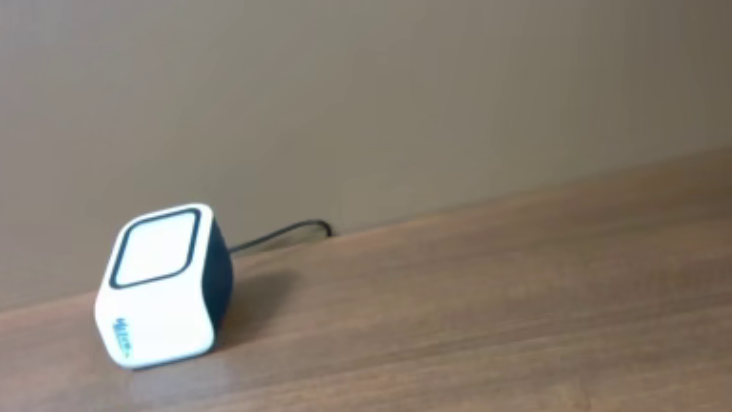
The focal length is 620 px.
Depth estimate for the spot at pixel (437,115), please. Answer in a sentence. In this image, the depth of the spot at pixel (437,115) is roughly 59.1 cm.
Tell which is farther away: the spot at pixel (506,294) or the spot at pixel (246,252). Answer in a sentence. Of the spot at pixel (506,294) and the spot at pixel (246,252), the one farther from the camera is the spot at pixel (246,252).
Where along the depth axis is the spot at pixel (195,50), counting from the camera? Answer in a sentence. The distance from the camera to the spot at pixel (195,50) is 58.3 cm.
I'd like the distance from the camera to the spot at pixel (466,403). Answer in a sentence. The estimated depth of the spot at pixel (466,403) from the camera is 36.8 cm.
